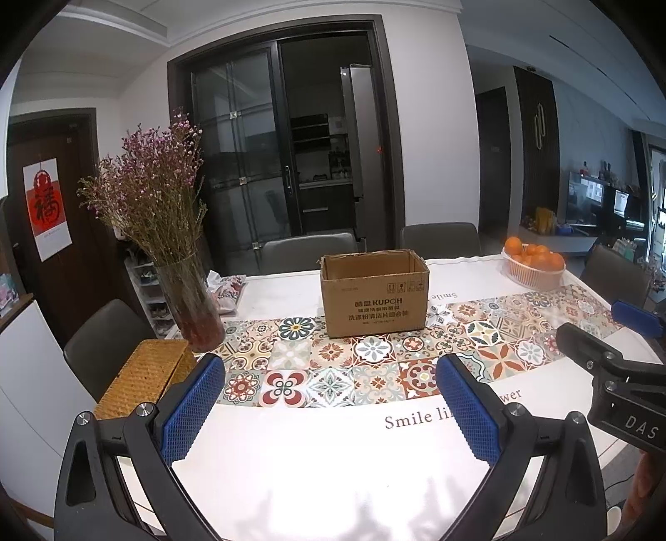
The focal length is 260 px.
Input: What depth would a depth sensor at the camera report for the open brown cardboard box seen at (375, 300)?
Output: 53.6 cm
Input: Tell me if the tiled table runner seen at (333, 362) is beyond 30 cm from the camera.
Output: yes
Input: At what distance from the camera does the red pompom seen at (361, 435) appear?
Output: I can't see the red pompom here.
Input: Estimate how far from the lens the spot at (529, 147) is.
Output: 189.5 cm
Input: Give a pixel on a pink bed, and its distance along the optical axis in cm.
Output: The camera can't see the pink bed from here.
